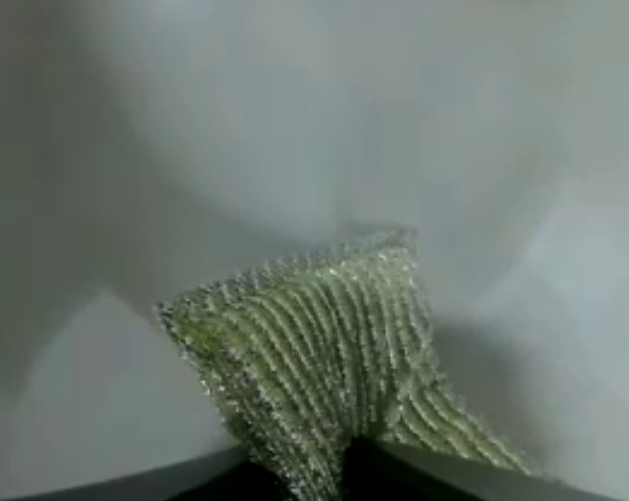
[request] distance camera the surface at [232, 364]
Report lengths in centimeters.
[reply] 9.5 centimeters.
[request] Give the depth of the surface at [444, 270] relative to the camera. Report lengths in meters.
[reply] 0.109 meters.
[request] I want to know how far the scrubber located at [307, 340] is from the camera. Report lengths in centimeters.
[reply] 10.0 centimeters.
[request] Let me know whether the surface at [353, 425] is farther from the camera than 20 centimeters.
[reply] Nope.
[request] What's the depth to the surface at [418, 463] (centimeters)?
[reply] 8.1 centimeters.
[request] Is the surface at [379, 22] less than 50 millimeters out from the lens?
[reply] Nope.
